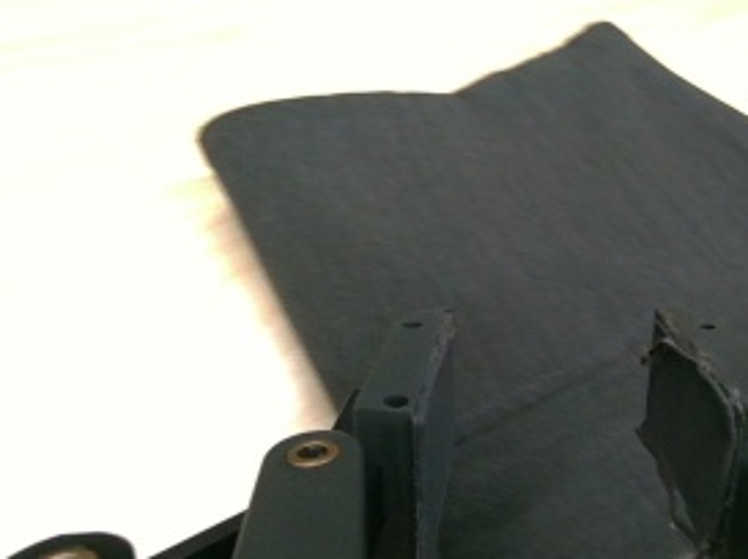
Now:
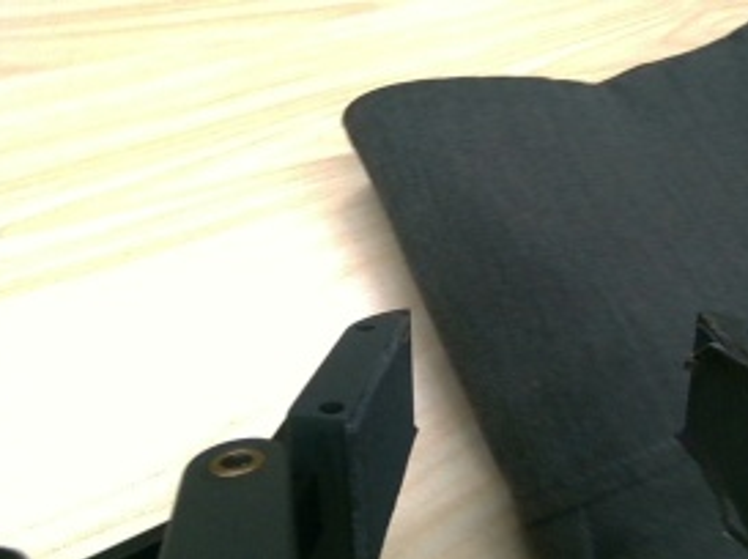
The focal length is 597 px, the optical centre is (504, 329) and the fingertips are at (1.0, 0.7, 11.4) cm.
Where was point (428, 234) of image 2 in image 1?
[277, 240]
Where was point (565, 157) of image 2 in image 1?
[408, 162]
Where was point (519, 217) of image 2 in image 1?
[358, 219]
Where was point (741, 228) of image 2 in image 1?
[575, 214]
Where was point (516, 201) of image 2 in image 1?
[356, 204]
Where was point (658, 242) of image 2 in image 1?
[495, 231]
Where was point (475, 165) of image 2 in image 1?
[318, 176]
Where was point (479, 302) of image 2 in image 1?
[322, 297]
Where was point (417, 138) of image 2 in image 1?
[263, 155]
